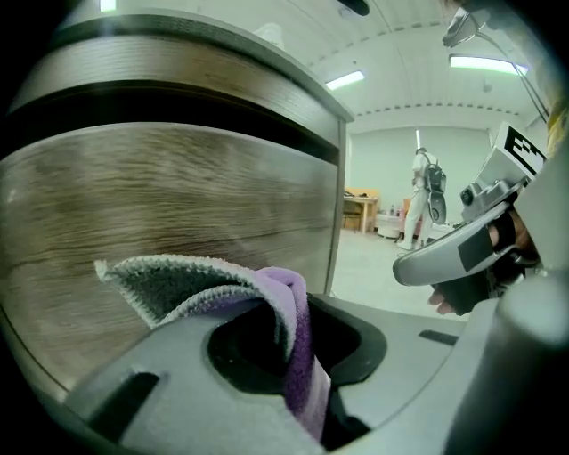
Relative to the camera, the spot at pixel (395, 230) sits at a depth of 216 centimetres.
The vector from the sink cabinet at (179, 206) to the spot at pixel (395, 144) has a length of 407 centimetres.
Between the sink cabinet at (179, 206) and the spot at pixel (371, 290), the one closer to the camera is the sink cabinet at (179, 206).
